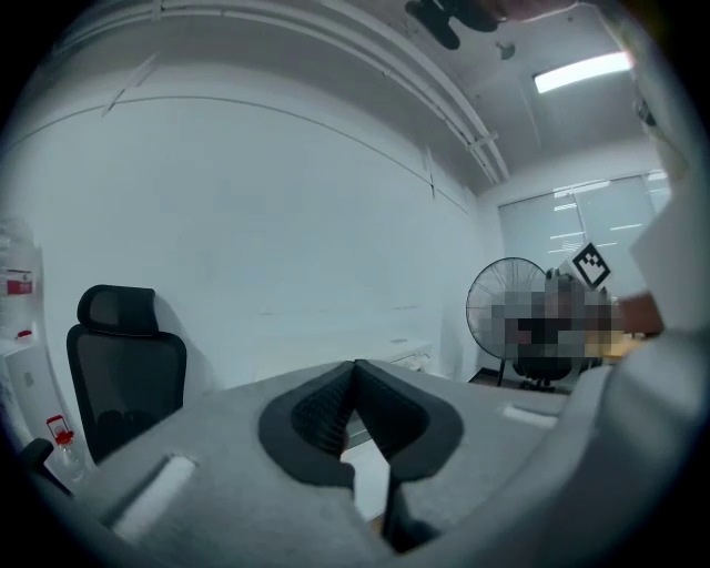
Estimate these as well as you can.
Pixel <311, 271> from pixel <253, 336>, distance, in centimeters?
38.2 centimeters or so.

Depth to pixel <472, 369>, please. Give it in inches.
Somewhere near 70.3 inches.

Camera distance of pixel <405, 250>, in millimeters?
Maybe 1153 millimeters.

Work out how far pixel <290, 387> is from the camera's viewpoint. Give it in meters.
About 0.065 meters.

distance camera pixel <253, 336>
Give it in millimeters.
Looks like 609 millimeters.

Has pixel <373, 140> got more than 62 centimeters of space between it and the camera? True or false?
True.

